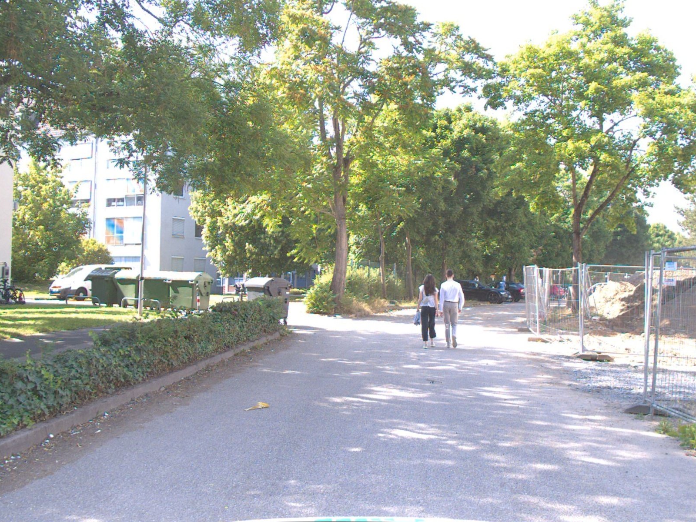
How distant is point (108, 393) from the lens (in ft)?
24.9

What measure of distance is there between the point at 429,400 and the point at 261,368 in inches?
135

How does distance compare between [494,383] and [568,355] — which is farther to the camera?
[568,355]

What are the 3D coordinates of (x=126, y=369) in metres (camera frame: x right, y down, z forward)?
(-2.62, 1.23, 8.28)

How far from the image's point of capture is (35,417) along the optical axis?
6.09 metres

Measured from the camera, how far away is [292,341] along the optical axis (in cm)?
1630

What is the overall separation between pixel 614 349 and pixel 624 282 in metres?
20.8

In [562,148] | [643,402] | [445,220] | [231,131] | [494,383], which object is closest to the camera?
[643,402]

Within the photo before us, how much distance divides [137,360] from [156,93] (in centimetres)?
353

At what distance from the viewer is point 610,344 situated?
16927 mm

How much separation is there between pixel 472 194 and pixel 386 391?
1158 inches

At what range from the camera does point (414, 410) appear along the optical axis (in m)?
8.39

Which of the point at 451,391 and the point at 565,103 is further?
the point at 565,103

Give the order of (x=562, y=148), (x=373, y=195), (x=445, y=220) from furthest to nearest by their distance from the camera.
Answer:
(x=445, y=220)
(x=373, y=195)
(x=562, y=148)

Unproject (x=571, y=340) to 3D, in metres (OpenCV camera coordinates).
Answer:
(5.90, 2.01, 18.70)

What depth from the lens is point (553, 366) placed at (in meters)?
13.9

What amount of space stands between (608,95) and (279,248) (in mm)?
21896

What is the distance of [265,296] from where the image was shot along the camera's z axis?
18.8m

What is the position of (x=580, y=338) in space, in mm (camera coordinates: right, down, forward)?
(6357, 2029, 19414)

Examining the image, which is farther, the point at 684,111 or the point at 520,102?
the point at 520,102

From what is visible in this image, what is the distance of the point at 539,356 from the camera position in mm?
15257

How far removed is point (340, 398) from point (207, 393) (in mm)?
1682

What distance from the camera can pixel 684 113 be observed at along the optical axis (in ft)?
75.1
